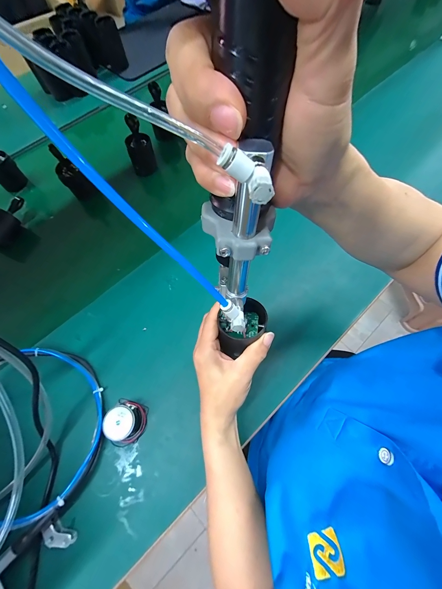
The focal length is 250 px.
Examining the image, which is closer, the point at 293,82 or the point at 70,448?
the point at 293,82

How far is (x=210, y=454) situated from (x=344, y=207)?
26.4 centimetres

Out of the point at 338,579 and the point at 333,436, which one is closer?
the point at 338,579

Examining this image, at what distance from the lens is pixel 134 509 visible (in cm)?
32.7

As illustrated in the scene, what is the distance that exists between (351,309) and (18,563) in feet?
1.93

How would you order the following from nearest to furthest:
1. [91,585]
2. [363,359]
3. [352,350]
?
[363,359] → [91,585] → [352,350]

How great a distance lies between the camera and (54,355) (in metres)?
0.39

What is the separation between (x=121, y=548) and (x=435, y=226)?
512mm

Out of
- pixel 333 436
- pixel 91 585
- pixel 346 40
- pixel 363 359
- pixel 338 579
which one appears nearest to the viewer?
pixel 346 40

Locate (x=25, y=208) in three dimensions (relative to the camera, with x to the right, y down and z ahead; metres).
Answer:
(-0.469, -0.207, 0.590)

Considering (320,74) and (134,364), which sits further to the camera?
(134,364)

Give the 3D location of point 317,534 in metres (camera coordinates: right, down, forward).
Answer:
(0.071, 0.177, 0.181)

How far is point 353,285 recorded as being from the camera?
0.44 m

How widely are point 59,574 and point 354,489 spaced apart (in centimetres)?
38.1

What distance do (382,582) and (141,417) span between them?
1.014 feet

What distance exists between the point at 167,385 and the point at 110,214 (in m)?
0.51

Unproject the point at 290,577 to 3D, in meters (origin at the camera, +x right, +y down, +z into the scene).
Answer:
(0.053, 0.213, 0.185)

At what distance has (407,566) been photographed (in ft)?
0.45

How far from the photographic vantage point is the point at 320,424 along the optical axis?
0.765 ft

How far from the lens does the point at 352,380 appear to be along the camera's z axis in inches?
9.97

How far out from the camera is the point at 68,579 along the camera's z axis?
302mm

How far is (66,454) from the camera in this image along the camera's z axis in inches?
14.05

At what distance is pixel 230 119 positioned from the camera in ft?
0.32
